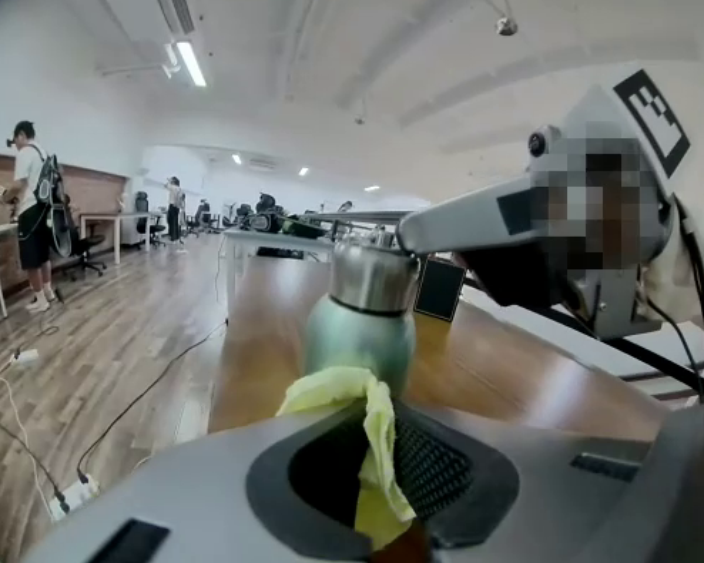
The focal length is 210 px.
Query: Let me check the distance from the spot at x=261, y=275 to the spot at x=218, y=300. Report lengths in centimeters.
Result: approximately 208.6 cm
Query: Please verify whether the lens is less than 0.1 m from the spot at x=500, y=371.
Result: no
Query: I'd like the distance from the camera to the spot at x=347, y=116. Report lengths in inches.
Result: approximately 172.2 in
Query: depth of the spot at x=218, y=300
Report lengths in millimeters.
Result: approximately 2209 mm
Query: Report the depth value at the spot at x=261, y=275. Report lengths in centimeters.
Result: approximately 53.6 cm
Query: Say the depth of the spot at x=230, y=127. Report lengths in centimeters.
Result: approximately 377.8 cm
